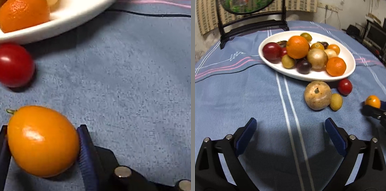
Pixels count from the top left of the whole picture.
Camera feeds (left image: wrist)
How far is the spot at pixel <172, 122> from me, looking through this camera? 0.137 m
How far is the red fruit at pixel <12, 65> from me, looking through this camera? 0.138 m
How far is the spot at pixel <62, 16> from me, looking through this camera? 0.190 m
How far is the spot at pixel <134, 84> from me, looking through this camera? 0.152 m
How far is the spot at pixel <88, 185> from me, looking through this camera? 0.089 m
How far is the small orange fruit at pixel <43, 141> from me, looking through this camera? 0.094 m
